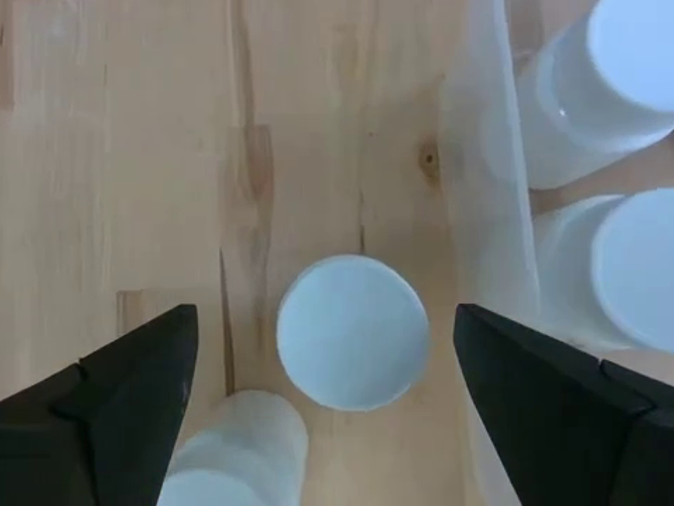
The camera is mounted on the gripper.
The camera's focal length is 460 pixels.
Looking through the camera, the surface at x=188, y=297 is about 17.7 cm away.
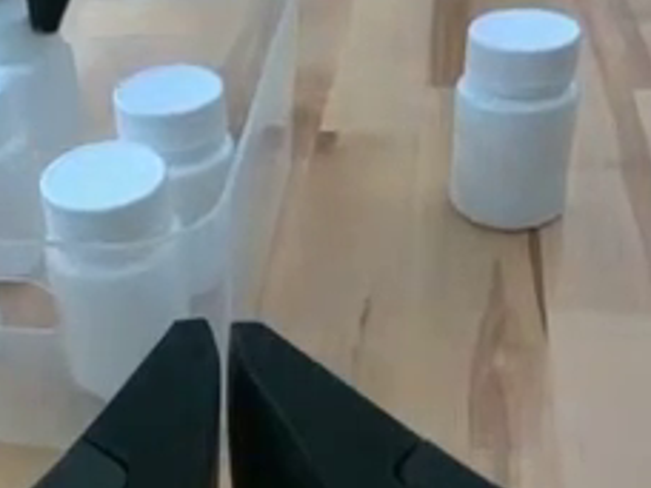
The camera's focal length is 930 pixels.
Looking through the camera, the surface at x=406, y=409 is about 27.3 cm away.
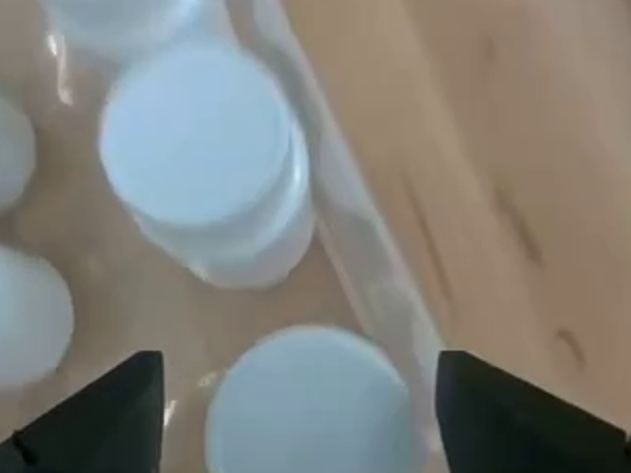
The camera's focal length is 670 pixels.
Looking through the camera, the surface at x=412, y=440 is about 11.1 cm away.
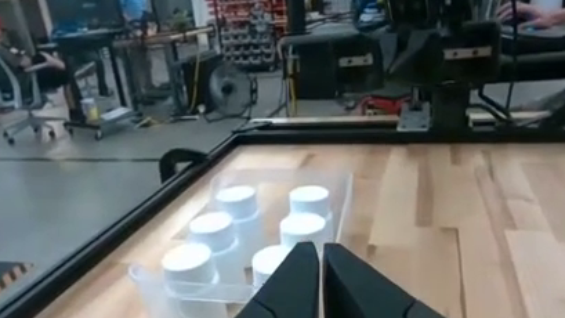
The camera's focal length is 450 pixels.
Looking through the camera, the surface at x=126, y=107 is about 372.4 cm away.
